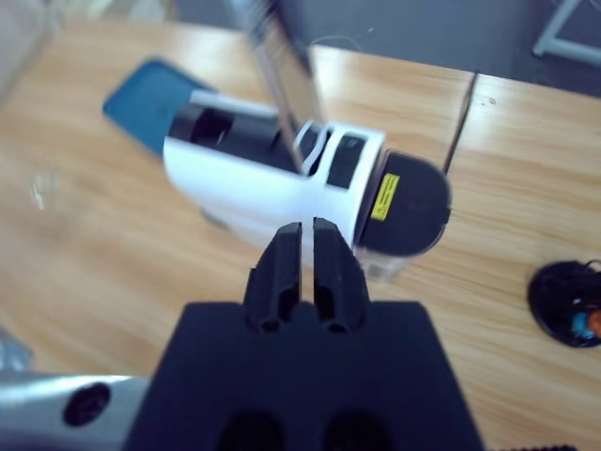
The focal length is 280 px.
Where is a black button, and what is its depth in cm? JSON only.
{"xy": [351, 145], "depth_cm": 21.9}
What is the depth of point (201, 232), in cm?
46.7
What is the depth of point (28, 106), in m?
0.627
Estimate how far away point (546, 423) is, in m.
0.320
